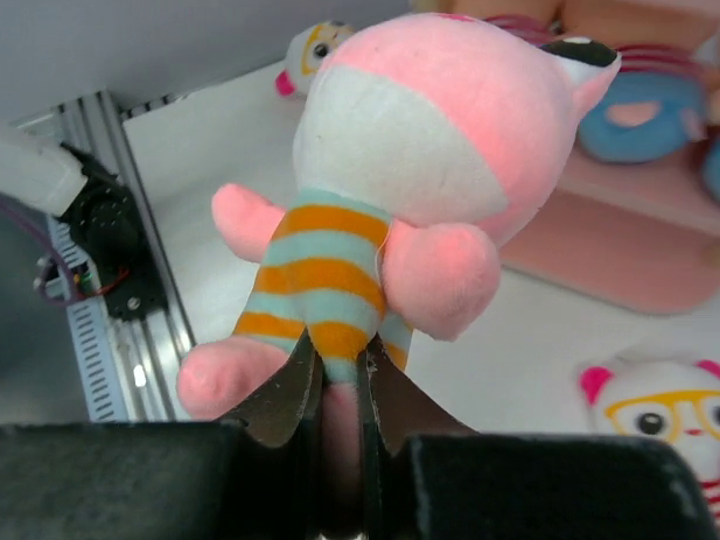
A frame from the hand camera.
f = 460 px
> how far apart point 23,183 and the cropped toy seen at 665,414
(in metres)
Somewhere around 0.612 m.
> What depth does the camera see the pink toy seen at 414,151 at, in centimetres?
Around 12.7 cm.
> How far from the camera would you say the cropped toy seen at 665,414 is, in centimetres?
That's 39.9 cm.
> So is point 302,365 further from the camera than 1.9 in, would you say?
yes
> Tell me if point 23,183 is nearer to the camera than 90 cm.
yes
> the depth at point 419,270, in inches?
It's about 4.9 in away.
